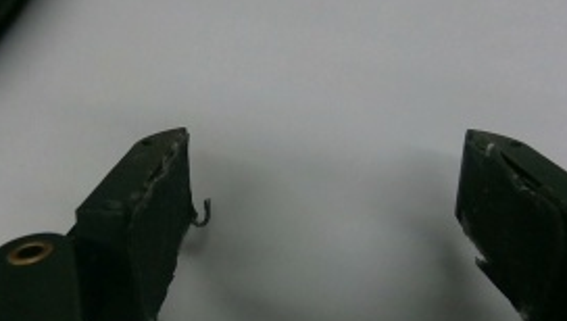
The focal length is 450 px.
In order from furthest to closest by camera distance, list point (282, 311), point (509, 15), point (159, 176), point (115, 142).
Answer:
point (509, 15) > point (115, 142) > point (282, 311) > point (159, 176)

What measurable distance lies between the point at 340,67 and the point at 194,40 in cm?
5.7

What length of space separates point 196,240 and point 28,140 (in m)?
0.07

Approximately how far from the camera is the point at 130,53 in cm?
17.1

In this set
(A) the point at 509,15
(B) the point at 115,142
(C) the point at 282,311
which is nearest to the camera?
(C) the point at 282,311

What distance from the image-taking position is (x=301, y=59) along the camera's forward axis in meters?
0.17

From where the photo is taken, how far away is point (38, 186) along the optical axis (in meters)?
0.15

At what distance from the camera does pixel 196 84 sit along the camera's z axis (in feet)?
0.54

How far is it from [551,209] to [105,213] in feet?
0.22

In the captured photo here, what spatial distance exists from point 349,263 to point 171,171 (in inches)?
2.90

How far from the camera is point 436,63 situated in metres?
0.17

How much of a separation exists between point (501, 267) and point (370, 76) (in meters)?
0.10

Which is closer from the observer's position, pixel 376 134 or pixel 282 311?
pixel 282 311

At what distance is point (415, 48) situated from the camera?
17.1 cm

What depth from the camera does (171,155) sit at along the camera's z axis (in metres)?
0.09

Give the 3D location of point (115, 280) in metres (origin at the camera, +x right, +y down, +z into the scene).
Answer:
(-0.026, 0.019, 0.071)

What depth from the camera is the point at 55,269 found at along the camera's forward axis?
62 millimetres

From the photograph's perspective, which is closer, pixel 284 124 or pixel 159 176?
pixel 159 176

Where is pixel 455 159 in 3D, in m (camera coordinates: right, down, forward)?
(0.058, 0.000, 0.153)

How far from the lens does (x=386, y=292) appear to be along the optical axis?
0.448ft

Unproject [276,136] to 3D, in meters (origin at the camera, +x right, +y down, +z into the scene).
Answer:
(-0.002, -0.008, 0.157)

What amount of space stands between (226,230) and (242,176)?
19 millimetres
